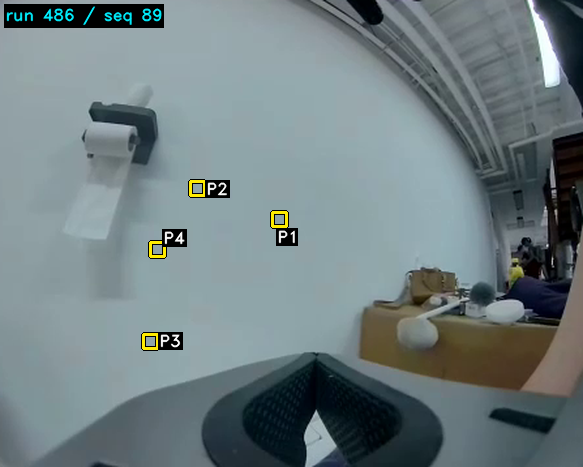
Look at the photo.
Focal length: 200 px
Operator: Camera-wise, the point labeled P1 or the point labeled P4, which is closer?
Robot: Pretty sure it's the point labeled P4.
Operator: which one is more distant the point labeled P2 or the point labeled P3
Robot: The point labeled P2 is deeper.
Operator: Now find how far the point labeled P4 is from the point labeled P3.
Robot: ~0.211 m
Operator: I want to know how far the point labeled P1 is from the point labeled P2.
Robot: They're about 0.233 m apart.
